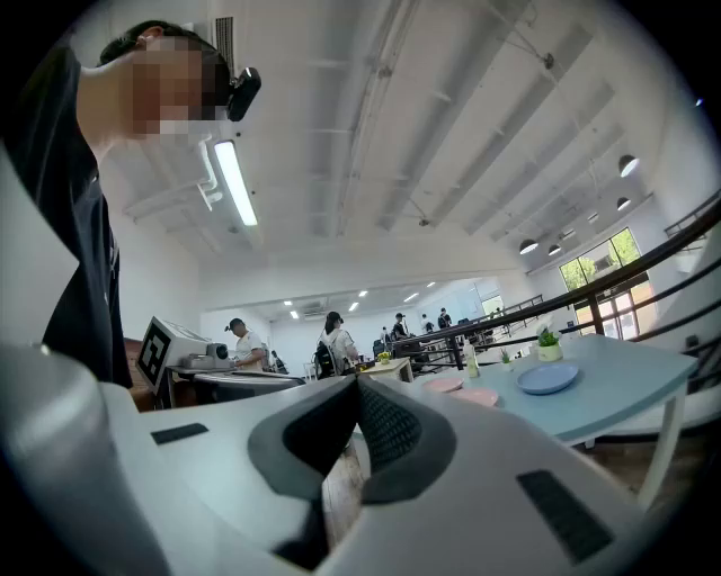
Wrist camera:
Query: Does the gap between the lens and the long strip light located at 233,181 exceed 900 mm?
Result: Yes
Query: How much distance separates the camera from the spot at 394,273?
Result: Roughly 333 cm from the viewpoint.
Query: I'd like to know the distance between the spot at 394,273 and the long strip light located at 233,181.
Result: About 291 cm.
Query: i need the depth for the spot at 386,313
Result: 539 cm.
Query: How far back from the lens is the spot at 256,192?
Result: About 204 cm from the camera.
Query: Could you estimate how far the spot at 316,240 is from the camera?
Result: Approximately 321 cm.
